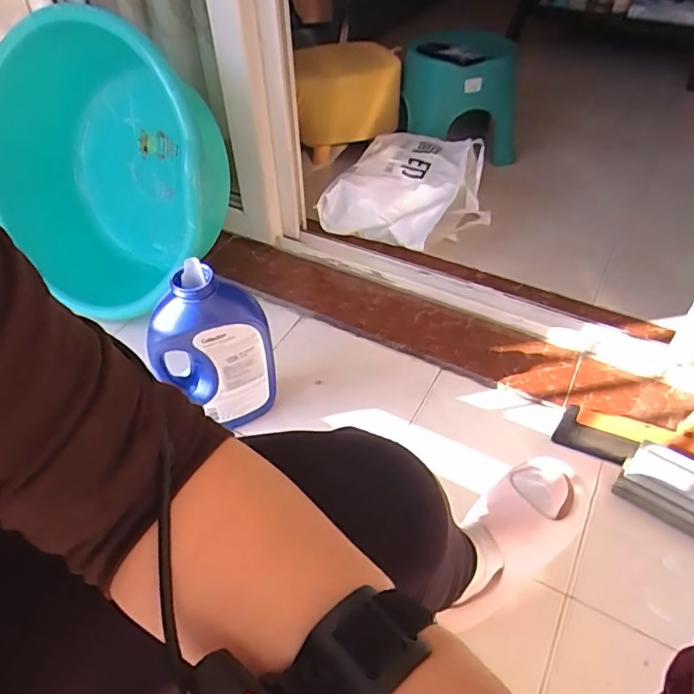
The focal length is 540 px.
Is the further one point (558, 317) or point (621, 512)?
point (558, 317)

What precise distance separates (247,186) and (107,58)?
0.342m

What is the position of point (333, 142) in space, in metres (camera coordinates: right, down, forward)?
(-0.036, -0.529, 1.403)

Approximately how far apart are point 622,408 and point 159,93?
99.3 cm

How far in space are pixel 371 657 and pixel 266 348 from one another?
26.12 inches

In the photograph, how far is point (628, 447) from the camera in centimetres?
82.4

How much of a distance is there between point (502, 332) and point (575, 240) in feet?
1.306

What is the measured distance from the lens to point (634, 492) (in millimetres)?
774

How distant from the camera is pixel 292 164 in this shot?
1112 mm

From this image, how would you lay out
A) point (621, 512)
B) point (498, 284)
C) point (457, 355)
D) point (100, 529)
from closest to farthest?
point (100, 529)
point (621, 512)
point (457, 355)
point (498, 284)

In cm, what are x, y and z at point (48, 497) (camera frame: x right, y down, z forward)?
(-11.9, 6.0, 21.7)

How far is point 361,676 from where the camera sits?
0.625ft

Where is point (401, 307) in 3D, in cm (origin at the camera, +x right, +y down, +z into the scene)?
(11.0, -8.0, 108.6)

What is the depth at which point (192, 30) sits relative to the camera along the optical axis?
107.7 centimetres

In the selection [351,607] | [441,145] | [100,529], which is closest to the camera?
[351,607]

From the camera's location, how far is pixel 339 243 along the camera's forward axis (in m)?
1.176

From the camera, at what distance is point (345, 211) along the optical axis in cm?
113.0

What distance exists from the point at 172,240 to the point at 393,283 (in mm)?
510

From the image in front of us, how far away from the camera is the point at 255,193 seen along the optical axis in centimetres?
116.8

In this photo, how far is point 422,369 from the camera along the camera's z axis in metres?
0.983

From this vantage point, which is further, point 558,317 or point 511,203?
point 511,203

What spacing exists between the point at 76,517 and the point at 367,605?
124 mm

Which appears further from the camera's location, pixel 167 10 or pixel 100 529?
pixel 167 10
